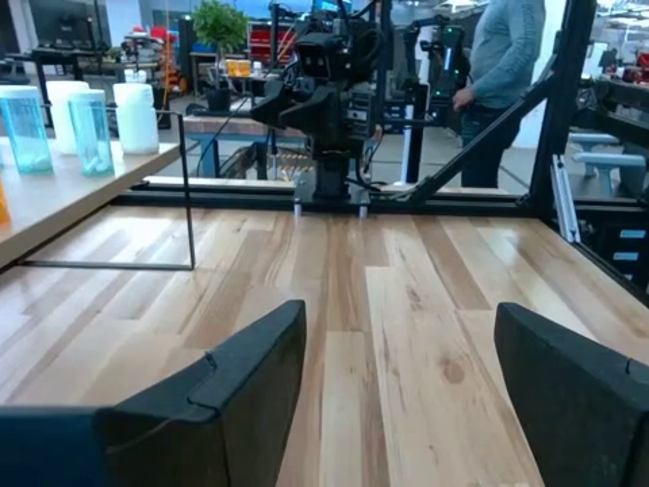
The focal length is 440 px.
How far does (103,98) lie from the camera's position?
348 mm

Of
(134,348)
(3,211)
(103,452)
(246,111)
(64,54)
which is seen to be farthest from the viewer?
(64,54)

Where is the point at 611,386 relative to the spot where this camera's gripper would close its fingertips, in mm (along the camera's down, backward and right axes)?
(2, 46, 22)

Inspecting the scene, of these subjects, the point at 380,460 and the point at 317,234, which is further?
the point at 317,234

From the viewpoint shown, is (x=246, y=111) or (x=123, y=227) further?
(x=246, y=111)

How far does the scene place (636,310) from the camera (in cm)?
44.7

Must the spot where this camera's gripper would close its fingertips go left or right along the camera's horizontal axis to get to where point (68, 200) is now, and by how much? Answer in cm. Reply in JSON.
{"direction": "left", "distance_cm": 18.3}

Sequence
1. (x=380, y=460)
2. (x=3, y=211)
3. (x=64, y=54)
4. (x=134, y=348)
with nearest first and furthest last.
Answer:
1. (x=3, y=211)
2. (x=380, y=460)
3. (x=134, y=348)
4. (x=64, y=54)

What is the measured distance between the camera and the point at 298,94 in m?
0.607

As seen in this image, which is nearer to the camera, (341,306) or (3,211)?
(3,211)

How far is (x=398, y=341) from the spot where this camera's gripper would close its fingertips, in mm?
307

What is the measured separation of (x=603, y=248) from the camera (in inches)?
28.55

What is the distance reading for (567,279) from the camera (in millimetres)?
516

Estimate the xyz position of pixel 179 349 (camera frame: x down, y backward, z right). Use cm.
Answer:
(9.2, -39.2, -12.4)

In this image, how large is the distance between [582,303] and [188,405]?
0.506m

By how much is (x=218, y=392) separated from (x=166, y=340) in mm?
369

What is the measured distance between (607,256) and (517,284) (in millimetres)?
355

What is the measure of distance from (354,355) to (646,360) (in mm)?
268

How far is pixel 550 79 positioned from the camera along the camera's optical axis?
2.081 feet

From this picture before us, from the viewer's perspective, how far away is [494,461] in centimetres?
27.6

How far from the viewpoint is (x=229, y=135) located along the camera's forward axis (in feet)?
5.724

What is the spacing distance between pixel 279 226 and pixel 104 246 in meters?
0.231

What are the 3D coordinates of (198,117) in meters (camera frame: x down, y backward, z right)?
(-0.500, -1.794, -0.494)

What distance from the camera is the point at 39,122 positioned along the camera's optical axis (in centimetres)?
35.0

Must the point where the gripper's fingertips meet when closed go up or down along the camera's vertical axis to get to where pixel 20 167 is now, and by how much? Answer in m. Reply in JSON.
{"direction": "up", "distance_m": 0.077}

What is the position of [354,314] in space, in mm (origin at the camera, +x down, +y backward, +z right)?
(72, -445, 32)

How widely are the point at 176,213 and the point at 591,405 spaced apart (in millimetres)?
709
